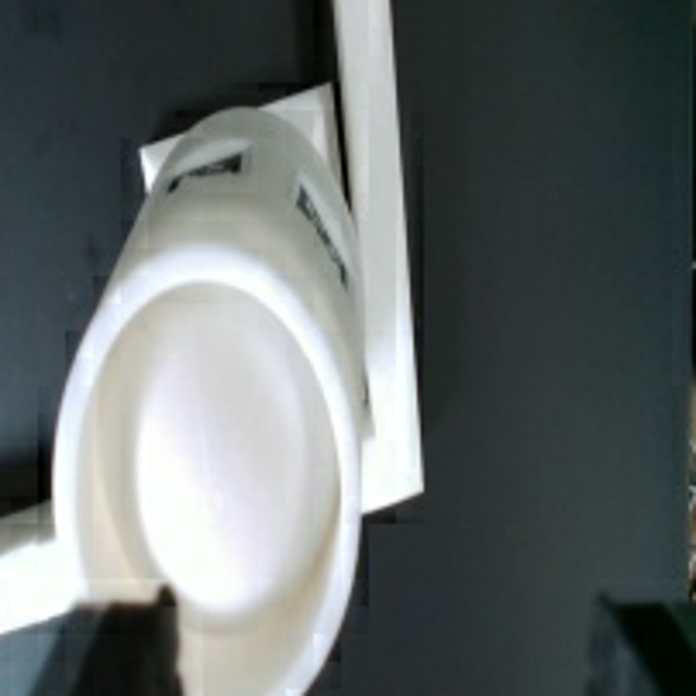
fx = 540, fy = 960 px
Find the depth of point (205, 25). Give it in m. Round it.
0.24m.
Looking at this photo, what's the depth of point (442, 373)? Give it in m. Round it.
0.27m.
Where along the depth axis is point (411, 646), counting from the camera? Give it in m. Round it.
0.29m.
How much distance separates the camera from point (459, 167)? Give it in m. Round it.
0.26m.
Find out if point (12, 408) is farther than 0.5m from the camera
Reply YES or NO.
NO.
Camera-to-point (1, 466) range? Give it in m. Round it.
0.26m.
